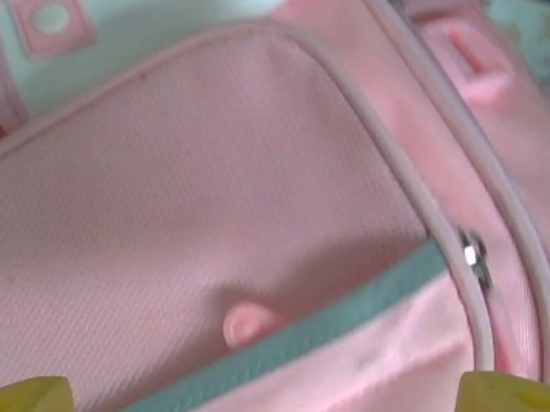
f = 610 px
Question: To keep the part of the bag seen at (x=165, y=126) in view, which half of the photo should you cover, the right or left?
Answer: right

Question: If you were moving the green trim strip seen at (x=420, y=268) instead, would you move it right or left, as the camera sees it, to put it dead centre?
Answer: left

